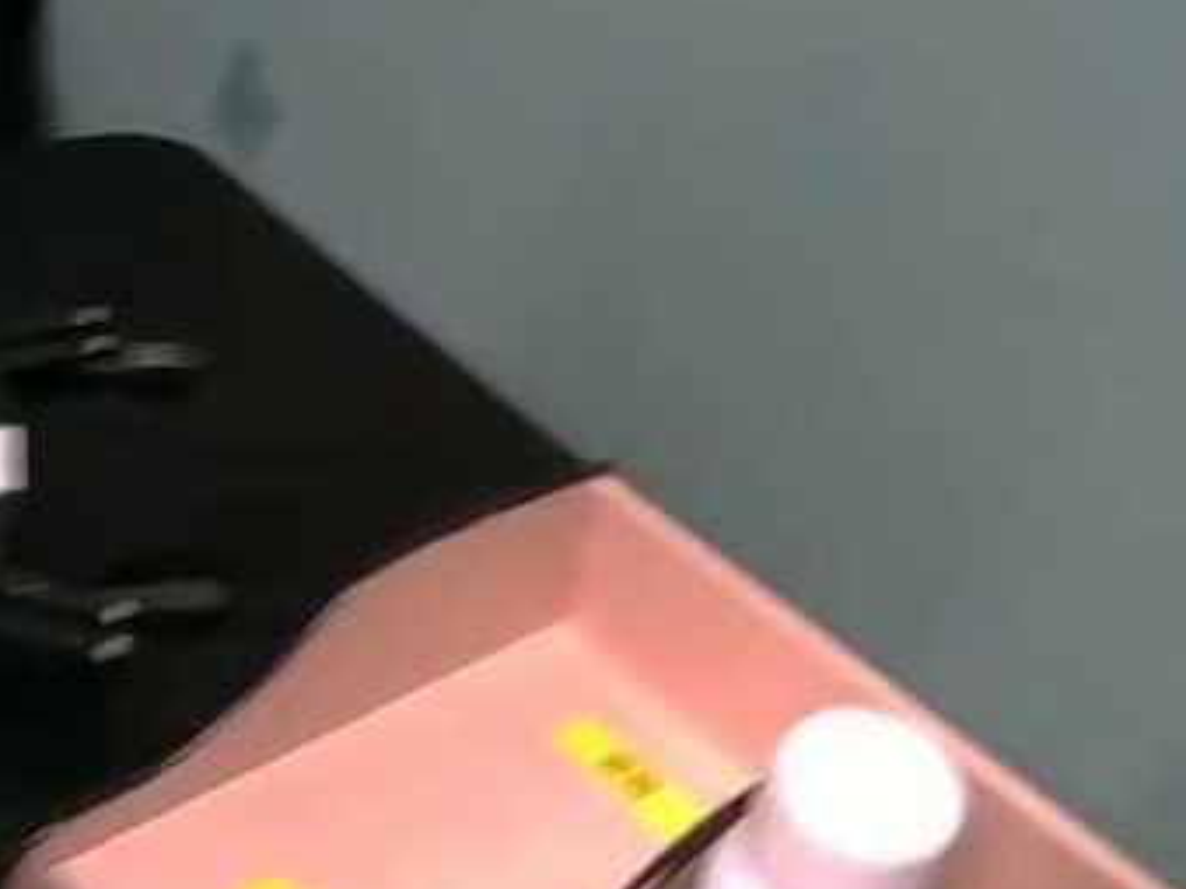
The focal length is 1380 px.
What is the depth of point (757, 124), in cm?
51.6
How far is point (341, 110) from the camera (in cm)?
72.3
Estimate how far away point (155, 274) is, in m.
0.723
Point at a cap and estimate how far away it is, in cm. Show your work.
Pixel: (851, 824)
Edge pixels: (770, 781), (936, 856)
Size in pixels = √((936 - 770)² + (856 - 781)²) = 182 px
Real size ≈ 3.1 cm
Distance from the camera = focal length × real size / size in pixels = 1380 × 3.1 / 182 = 23.5 cm
